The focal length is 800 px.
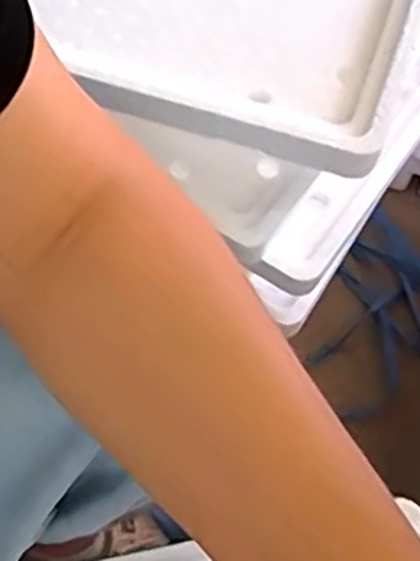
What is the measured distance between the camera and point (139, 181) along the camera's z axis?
0.28 m

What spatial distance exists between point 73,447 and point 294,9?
372 mm

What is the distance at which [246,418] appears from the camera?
0.26 m

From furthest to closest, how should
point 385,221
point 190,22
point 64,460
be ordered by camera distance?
1. point 385,221
2. point 190,22
3. point 64,460

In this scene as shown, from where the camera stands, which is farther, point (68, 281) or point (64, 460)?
point (64, 460)

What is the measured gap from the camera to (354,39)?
0.57m

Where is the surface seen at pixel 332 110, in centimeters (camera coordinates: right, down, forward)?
(7.6, -10.8, 53.3)

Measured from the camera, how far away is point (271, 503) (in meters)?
0.25

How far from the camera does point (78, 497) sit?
420 mm

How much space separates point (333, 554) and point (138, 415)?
0.245 ft

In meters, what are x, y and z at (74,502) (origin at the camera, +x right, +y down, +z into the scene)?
(-0.072, 0.118, 0.421)

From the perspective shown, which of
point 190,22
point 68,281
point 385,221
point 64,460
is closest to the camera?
point 68,281

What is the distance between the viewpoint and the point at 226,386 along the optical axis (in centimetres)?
26.1

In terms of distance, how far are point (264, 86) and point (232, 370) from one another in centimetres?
31.5

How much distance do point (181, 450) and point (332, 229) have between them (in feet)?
1.24

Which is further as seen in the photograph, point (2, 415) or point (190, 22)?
point (190, 22)

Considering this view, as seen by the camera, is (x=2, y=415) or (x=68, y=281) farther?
(x=2, y=415)

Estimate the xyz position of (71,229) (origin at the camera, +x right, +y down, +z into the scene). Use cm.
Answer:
(-4.6, -1.7, 26.4)

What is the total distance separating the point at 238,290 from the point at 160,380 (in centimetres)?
4.3

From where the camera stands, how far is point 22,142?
25.7 centimetres

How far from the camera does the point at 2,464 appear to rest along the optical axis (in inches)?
13.84

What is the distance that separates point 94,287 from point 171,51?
337 millimetres

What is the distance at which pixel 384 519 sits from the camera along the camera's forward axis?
252 millimetres
